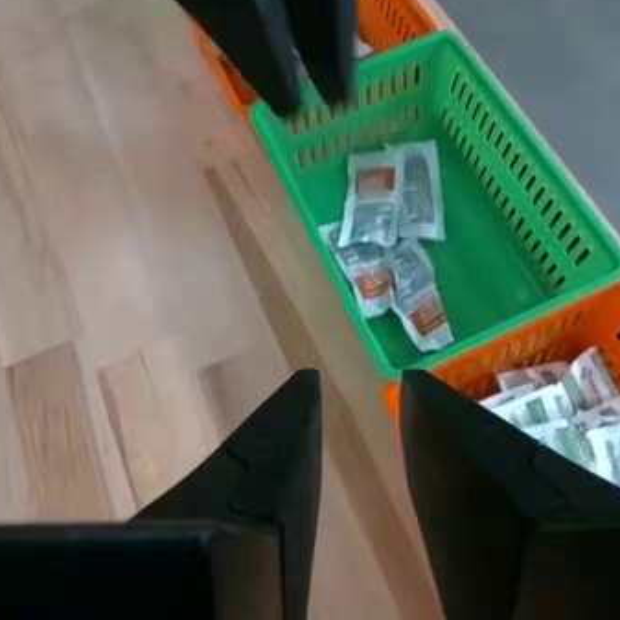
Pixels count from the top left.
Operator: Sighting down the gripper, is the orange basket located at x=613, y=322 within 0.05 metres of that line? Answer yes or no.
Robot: No
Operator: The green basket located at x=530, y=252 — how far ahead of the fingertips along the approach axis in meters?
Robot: 0.185 metres
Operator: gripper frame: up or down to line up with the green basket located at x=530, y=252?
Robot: Down
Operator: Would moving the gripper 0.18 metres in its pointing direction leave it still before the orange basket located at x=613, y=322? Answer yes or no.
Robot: No
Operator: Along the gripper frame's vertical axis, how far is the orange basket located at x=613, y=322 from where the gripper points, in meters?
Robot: Down 0.045 metres
